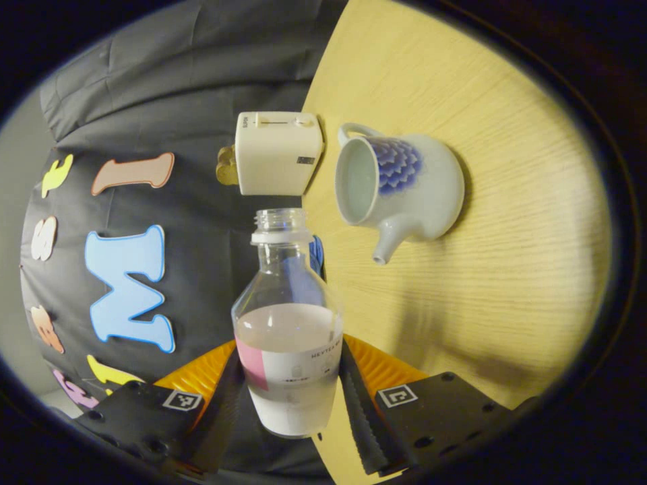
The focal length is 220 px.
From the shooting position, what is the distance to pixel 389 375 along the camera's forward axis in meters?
0.085

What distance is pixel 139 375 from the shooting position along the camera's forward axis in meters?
0.348

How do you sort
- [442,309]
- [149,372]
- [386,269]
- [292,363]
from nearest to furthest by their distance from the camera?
[292,363], [442,309], [386,269], [149,372]

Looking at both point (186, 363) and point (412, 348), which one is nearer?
point (412, 348)

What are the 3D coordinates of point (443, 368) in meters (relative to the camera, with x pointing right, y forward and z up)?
(0.107, 0.129, -0.115)

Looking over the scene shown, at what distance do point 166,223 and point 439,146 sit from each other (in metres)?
0.608

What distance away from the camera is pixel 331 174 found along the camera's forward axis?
377 millimetres

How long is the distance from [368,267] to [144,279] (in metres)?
0.555

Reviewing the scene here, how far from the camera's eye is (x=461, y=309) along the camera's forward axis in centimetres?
12.7

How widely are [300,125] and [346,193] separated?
0.272 metres

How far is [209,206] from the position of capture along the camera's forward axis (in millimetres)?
508

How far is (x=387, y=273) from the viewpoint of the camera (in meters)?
0.229

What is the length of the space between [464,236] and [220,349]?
0.591 ft

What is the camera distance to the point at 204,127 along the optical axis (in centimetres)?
52.3

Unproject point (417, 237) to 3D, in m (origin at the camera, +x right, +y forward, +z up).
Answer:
(0.064, 0.135, 0.004)

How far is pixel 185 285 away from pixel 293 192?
0.392 m

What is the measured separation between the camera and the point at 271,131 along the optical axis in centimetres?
31.7

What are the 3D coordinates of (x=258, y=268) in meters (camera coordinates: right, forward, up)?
(-0.166, 0.530, -0.076)

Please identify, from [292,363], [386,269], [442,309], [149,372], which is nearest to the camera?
[292,363]

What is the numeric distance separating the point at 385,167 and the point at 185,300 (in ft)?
1.840

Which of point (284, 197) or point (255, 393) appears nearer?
point (255, 393)

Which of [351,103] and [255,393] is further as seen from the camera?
[351,103]

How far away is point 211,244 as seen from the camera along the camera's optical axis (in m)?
0.497
